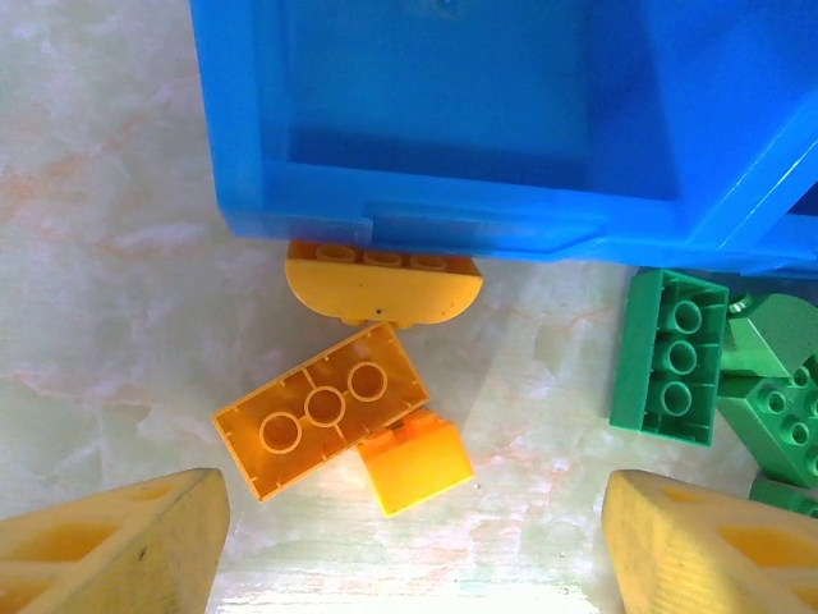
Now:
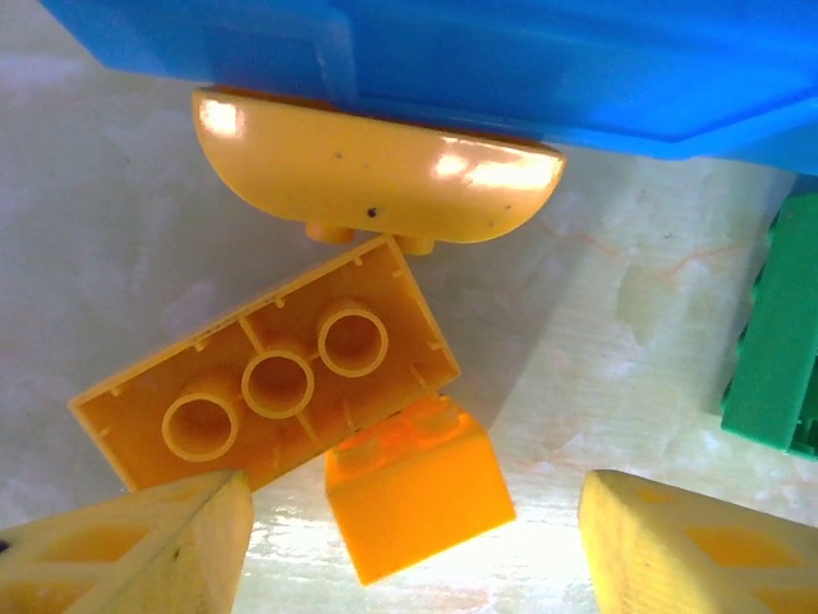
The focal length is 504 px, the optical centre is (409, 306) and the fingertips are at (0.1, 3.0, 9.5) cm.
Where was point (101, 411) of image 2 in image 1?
[227, 421]
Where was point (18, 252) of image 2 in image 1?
[164, 339]
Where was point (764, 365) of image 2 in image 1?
[627, 382]
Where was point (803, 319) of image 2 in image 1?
[643, 351]
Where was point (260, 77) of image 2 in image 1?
[320, 240]
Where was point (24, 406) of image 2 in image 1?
[168, 436]
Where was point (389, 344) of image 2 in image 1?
[388, 382]
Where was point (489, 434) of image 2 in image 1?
[460, 438]
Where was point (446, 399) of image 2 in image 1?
[431, 412]
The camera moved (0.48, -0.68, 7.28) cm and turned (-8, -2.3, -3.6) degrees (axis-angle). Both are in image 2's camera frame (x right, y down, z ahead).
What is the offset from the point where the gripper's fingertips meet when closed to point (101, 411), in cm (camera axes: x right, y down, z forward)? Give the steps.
In image 1: (227, 421)
Lens distortion: small
With the camera's turn undone = (227, 421) rotated by (8, 2.3, 3.6) degrees = (248, 337)
Disparity in x = 248 - 101 = 147 px
Pixels from centre = 248 - 409 = -161 px
Depth = (focal length * move right - pixels from centre * move ahead) / disparity = (504 * 0.48 - (-161) * 7.28) / 147 = (241.92 - (-1172.08)) / 147 = 1414 / 147 = 9.6 cm
Right of the camera = (x - centre x) * depth / focal length = (101 - 409) * 9.6 / 504 = -5.9 cm
Down from the camera = (y - centre y) * depth / focal length = (411 - 306) * 9.6 / 504 = 2.0 cm
From the fingertips = (right, down, depth) - fingertips = (-5.9, 2.0, 9.6) - (0.1, 3.0, 9.5) = (-6.0, -1.0, 0.1) cm
Between the fingers? no
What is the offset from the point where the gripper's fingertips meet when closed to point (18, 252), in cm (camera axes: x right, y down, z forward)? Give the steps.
In image 1: (164, 339)
Lens distortion: small
With the camera's turn undone = (164, 339) rotated by (8, 2.3, 3.6) degrees = (189, 254)
Disparity in x = 189 - 18 = 171 px
Pixels from centre = 189 - 409 = -220 px
Depth = (focal length * move right - pixels from centre * move ahead) / disparity = (504 * 0.48 - (-220) * 7.28) / 171 = (241.92 - (-1601.6)) / 171 = 1843.52 / 171 = 10.8 cm
Right of the camera = (x - centre x) * depth / focal length = (18 - 409) * 10.8 / 504 = -8.4 cm
Down from the camera = (y - centre y) * depth / focal length = (252 - 306) * 10.8 / 504 = -1.2 cm
From the fingertips = (right, down, depth) - fingertips = (-8.4, -1.2, 10.8) - (0.1, 3.0, 9.5) = (-8.5, -4.2, 1.3) cm
Between the fingers? no
